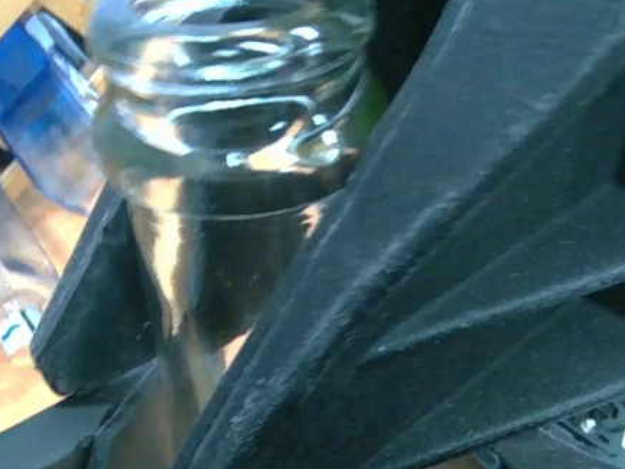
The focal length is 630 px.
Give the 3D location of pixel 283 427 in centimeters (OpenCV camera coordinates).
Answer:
(-0.3, 2.0, 6.4)

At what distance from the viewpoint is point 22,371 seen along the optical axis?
0.450 meters

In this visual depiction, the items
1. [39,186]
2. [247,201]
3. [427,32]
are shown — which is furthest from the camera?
[39,186]

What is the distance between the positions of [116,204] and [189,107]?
0.061 ft

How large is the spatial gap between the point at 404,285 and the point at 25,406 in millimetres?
447

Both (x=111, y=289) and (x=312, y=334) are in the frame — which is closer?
(x=312, y=334)

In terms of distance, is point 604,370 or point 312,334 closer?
point 312,334

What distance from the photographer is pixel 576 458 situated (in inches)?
3.16

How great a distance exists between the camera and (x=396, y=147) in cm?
6.2

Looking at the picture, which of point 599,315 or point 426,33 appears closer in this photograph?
point 599,315

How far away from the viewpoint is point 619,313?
88 mm

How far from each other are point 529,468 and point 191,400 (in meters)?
0.054

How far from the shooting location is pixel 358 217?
0.205ft

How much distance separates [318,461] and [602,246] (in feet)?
0.136

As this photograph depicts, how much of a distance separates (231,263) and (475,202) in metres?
0.041

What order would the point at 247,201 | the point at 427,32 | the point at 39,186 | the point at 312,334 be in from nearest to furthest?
the point at 312,334
the point at 247,201
the point at 427,32
the point at 39,186

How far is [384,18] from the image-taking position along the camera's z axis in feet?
0.343

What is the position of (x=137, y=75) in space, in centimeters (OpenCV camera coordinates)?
(-2.2, -2.0, 8.1)

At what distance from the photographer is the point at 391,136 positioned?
0.205 ft

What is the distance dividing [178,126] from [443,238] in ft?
0.130

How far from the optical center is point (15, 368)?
1.480 ft

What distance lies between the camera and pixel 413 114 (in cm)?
6.2

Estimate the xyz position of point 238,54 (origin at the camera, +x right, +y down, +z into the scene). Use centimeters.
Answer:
(-0.9, -2.3, 8.0)
